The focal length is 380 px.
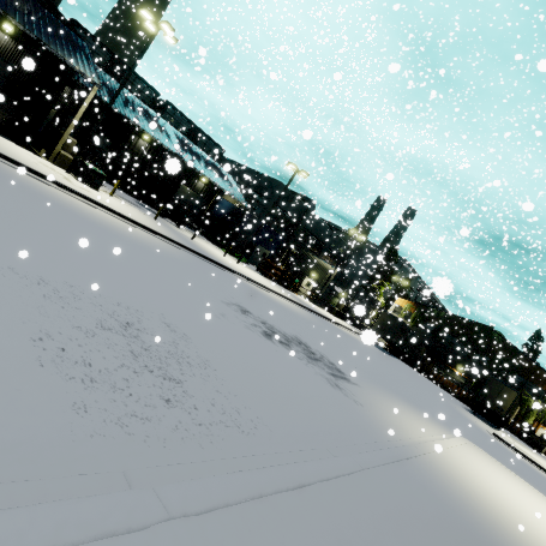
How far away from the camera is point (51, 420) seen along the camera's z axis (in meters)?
3.92

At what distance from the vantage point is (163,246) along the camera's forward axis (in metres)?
19.1

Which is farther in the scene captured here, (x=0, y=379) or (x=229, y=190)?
(x=229, y=190)

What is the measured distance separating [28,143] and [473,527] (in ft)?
96.0

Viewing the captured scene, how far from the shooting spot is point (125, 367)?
5.85 meters

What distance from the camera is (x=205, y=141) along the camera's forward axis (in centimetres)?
4668

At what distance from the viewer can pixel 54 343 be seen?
516cm

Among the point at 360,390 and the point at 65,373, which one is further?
the point at 360,390

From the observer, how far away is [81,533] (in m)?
2.77

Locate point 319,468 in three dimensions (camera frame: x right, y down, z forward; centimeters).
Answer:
(67, 296, 634)

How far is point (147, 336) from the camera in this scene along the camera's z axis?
24.5 feet

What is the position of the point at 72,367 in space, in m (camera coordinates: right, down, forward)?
(-2.65, 1.23, 4.94)

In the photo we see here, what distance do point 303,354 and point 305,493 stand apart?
1032 centimetres

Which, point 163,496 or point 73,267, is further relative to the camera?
point 73,267

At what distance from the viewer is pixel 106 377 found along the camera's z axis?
5.28m

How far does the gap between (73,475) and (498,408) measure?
146 ft

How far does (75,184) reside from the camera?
1811cm

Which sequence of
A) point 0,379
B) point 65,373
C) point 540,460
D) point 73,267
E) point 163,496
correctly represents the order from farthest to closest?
point 540,460, point 73,267, point 65,373, point 0,379, point 163,496

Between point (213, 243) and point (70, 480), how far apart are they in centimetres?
3733

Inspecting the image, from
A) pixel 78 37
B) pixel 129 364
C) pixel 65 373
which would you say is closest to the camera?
pixel 65 373

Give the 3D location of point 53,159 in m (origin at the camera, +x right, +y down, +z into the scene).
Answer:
(-13.73, -7.12, 22.04)

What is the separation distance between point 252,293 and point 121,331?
661 inches

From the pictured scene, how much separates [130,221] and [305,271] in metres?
31.7
